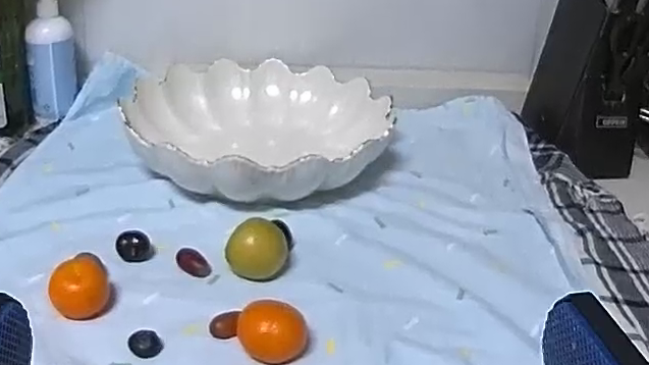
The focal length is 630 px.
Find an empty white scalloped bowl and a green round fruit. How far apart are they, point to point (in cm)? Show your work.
Empty white scalloped bowl: at (259, 128), depth ~ 73.1 cm
Green round fruit: at (256, 249), depth ~ 46.4 cm
Offset in the image plane ~ 8.2 cm
Depth offset = 73.1 - 46.4 = 26.7 cm
Total distance = sqrt(offset in the image plane**2 + depth offset**2) = sqrt(8.2**2 + 26.7**2) = 27.9 cm
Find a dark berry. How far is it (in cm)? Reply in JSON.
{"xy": [144, 343], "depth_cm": 38.9}
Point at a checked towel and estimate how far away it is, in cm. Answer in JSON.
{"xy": [636, 254], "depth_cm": 50.9}
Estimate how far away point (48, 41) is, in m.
0.691
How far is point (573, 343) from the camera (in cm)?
9.6
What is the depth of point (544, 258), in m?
0.499
